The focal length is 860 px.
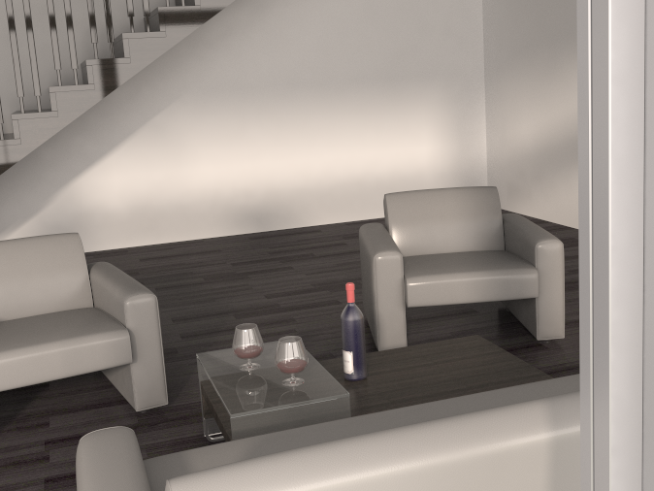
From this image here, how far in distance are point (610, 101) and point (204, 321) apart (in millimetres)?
4175

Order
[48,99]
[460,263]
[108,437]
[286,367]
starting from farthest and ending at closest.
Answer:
[48,99]
[460,263]
[286,367]
[108,437]

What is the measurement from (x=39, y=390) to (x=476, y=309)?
2.41 meters

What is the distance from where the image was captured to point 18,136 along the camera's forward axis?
6207 millimetres

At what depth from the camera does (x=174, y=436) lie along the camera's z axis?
3.47 meters

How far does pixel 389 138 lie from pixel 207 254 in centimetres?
221

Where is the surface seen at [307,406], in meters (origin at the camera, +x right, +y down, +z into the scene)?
(-0.06, 0.52, 2.81)

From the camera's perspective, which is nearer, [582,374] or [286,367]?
[582,374]

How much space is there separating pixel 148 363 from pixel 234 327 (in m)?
1.29

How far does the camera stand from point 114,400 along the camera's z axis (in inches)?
154

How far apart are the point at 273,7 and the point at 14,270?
4358 millimetres

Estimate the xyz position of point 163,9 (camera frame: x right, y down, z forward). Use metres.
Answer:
(-1.20, -1.74, 6.36)

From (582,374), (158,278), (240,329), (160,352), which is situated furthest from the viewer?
(158,278)

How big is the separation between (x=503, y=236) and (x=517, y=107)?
336 centimetres

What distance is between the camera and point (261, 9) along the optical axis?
7.56 m

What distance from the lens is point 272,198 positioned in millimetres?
7882

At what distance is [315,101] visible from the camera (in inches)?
309

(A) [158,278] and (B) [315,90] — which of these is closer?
(A) [158,278]

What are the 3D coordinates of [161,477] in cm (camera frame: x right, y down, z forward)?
(-42, 59, 219)

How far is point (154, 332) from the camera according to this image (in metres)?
3.65

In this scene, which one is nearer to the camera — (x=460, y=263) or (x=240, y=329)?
(x=240, y=329)

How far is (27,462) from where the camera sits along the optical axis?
3324mm

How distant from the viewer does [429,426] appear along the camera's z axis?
1646mm
